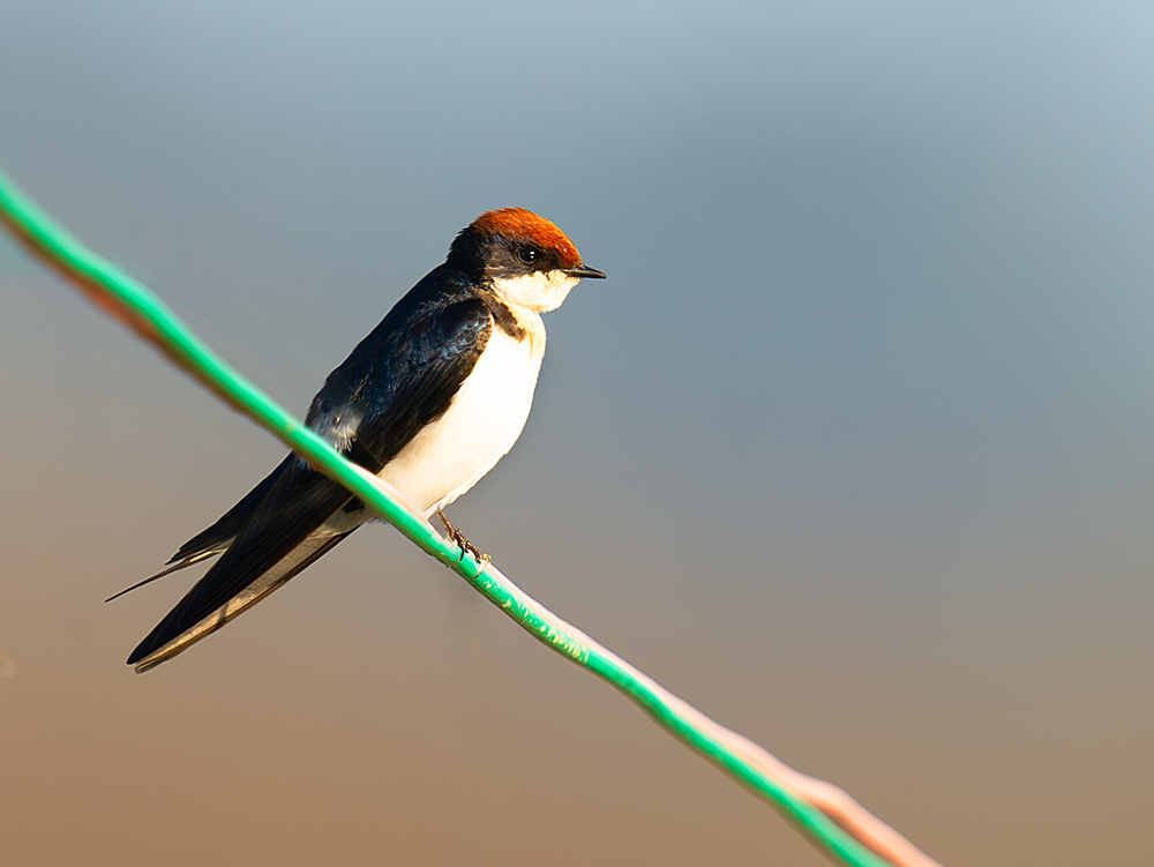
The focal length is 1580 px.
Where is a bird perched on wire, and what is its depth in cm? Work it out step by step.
Position in the image: (392, 419)
Edge pixels: (147, 669), (569, 243)
Span in the image = √((569 − 147)² + (669 − 243)²) = 600 px
Physical span ≈ 12.5 cm
Depth = focal length × physical span / span in the image = 1580 × 12.5 / 600 = 32.9 cm
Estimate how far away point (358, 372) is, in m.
0.33
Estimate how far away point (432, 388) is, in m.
0.33
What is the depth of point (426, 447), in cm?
33.1
